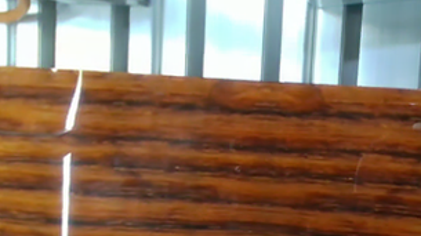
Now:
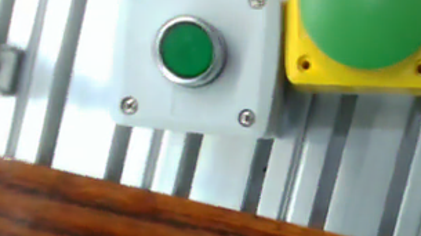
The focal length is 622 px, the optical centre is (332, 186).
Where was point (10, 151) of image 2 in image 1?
[156, 69]
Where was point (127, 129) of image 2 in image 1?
[278, 18]
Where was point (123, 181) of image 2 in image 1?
[282, 79]
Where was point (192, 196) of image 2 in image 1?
[361, 82]
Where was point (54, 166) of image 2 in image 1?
[206, 76]
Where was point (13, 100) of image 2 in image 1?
[148, 13]
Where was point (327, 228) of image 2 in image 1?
out of view
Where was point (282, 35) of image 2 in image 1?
out of view
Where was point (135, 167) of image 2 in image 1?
[294, 60]
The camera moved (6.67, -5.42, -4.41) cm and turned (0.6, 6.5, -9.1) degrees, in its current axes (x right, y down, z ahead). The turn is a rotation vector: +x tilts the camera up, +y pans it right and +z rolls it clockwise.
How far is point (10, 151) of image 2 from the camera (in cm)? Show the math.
In image 1: (156, 69)
Lens distortion: small
Without the rotation = (156, 69) rotated by (-0.6, -6.5, 9.1) degrees = (99, 38)
Parallax in y = 38 − 151 = -113 px
Pixels from centre = 38 − 186 = -148 px
Depth = (focal length × move down − pixels from centre × move ahead) ÷ parallax = (622 × (-5.42) − (-148) × (-4.41)) ÷ (-113) = (-3371.24 − 652.68) ÷ (-113) = -4023.92 ÷ (-113) = 35.6 cm
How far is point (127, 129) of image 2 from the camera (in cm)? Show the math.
In image 1: (278, 18)
Lens distortion: small
Without the rotation = (278, 18) rotated by (-0.6, -6.5, 9.1) degrees = (234, 11)
Parallax in y = 11 − 129 = -118 px
Pixels from centre = 11 − 186 = -175 px
Depth = (focal length × move down − pixels from centre × move ahead) ÷ parallax = (622 × (-5.42) − (-175) × (-4.41)) ÷ (-118) = (-3371.24 − 771.75) ÷ (-118) = -4142.99 ÷ (-118) = 35.1 cm
